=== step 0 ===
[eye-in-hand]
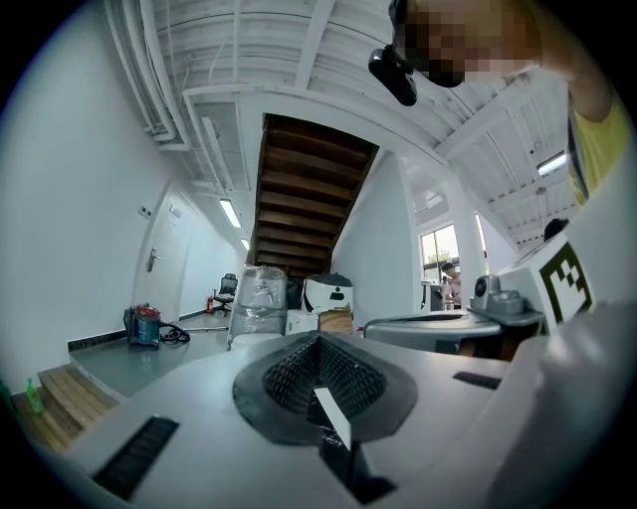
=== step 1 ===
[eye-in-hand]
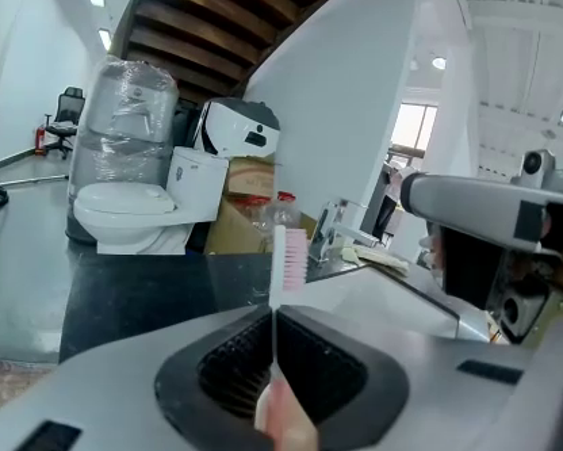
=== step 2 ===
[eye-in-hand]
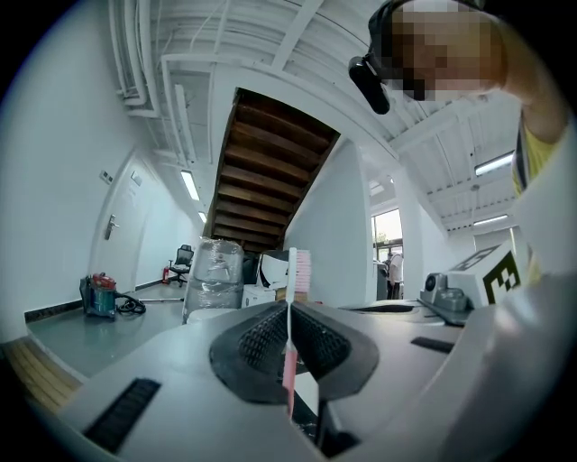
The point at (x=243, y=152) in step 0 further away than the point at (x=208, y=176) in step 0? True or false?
false
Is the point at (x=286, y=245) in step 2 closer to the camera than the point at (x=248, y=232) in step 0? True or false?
true
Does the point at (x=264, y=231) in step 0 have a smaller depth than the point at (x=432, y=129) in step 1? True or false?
false
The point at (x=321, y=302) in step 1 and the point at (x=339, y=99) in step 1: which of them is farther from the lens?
point at (x=339, y=99) in step 1
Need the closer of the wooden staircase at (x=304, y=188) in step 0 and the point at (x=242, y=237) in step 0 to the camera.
wooden staircase at (x=304, y=188) in step 0
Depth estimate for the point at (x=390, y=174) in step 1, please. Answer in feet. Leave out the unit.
5.4
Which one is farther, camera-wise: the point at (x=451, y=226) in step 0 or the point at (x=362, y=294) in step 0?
point at (x=451, y=226) in step 0
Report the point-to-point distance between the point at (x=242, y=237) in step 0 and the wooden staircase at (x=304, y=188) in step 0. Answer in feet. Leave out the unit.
12.5
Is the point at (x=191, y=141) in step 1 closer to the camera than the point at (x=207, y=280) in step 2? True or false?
false
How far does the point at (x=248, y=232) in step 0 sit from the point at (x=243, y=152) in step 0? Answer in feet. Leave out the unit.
10.7
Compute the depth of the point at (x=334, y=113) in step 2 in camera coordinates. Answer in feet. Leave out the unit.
3.5
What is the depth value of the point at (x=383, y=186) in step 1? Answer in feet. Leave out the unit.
5.5
